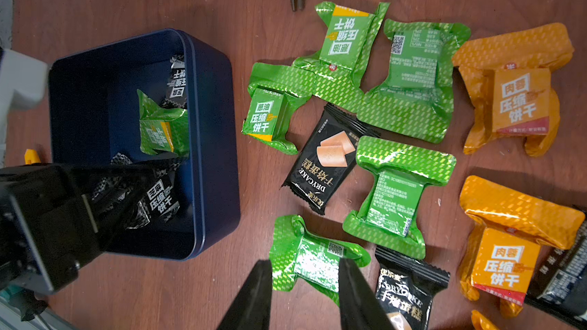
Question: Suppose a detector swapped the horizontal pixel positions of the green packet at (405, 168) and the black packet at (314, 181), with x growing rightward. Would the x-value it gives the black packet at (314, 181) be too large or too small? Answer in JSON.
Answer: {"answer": "too large"}

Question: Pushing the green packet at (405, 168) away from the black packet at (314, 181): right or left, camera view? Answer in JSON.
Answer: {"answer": "right"}

